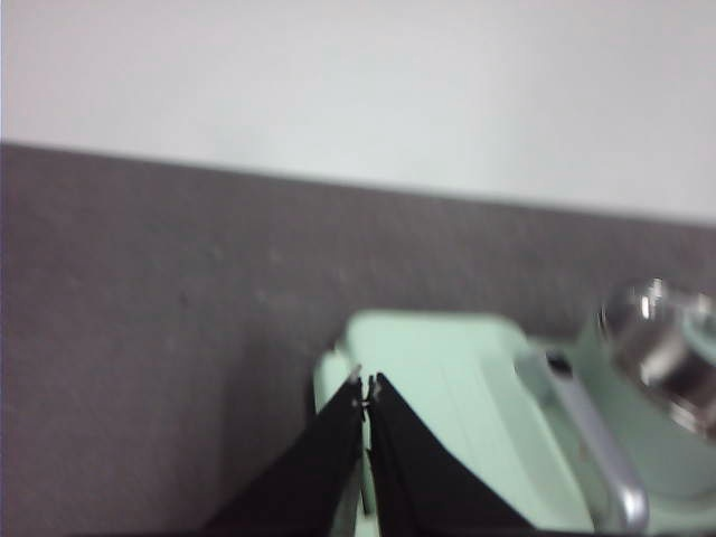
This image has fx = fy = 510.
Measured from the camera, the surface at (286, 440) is 16.5 in away.
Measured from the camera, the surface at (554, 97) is 29.5 in away.
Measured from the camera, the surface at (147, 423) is 15.8 in away.
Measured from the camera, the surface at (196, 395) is 17.0 in away.
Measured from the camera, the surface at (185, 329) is 19.0 in away.
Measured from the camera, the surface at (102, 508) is 13.7 in away.
